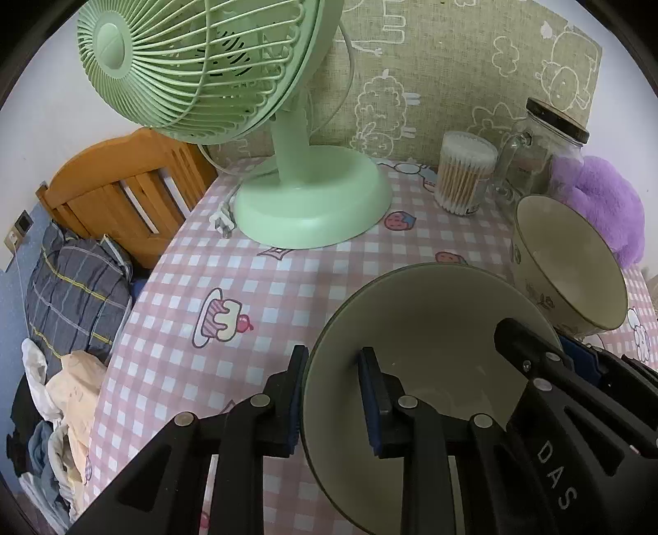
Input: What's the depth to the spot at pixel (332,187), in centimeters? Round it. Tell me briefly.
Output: From the lens, the spot at pixel (332,187) is about 23 centimeters away.
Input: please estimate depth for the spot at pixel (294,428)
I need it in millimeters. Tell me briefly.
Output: The spot at pixel (294,428) has a depth from the camera of 75 millimeters.
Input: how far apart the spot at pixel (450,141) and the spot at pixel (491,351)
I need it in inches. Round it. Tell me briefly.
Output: Straight-line distance, the spot at pixel (450,141) to the spot at pixel (491,351): 7 inches.
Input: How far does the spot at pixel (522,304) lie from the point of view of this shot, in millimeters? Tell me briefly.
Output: The spot at pixel (522,304) is at a depth of 102 millimeters.
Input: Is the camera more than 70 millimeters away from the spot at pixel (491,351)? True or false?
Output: True.
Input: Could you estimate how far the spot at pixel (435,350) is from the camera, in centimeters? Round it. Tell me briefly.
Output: Looking through the camera, the spot at pixel (435,350) is about 13 centimeters away.
